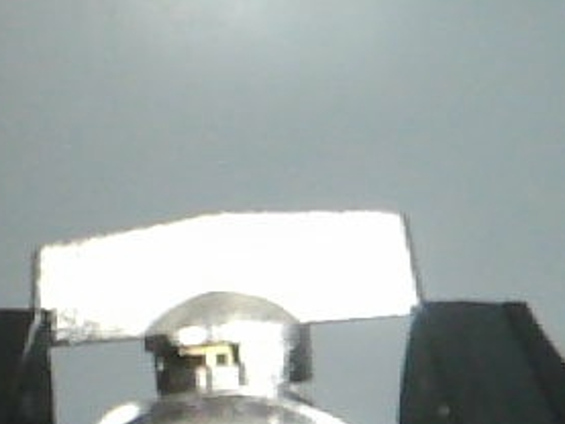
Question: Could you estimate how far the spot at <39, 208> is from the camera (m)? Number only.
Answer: 1.239

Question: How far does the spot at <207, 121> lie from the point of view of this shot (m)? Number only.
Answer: 1.283

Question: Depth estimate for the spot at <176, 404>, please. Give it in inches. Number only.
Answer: 4.9

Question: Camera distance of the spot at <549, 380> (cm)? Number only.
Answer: 12.4

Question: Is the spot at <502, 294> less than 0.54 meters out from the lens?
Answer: no

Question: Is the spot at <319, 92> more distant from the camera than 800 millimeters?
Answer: yes

